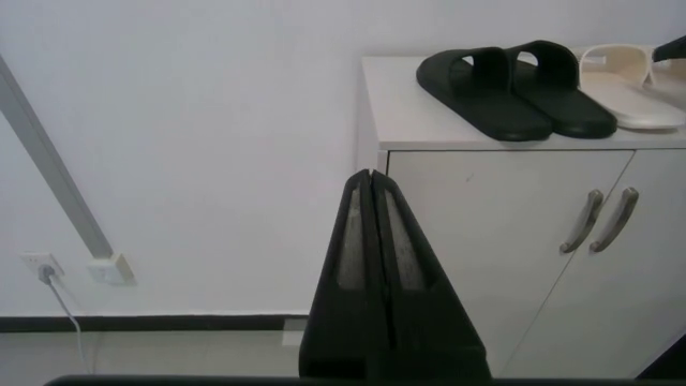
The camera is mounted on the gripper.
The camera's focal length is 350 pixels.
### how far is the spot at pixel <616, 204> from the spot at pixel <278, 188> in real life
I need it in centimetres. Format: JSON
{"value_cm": 57.5}

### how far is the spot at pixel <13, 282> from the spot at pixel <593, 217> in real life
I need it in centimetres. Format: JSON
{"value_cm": 127.1}

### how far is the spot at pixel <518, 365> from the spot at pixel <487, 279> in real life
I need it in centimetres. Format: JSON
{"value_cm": 30.1}

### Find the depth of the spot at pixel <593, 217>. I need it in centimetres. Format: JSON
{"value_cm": 41.3}

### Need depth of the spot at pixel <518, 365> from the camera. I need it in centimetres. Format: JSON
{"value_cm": 66.2}

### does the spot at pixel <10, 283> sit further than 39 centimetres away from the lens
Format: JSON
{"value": true}

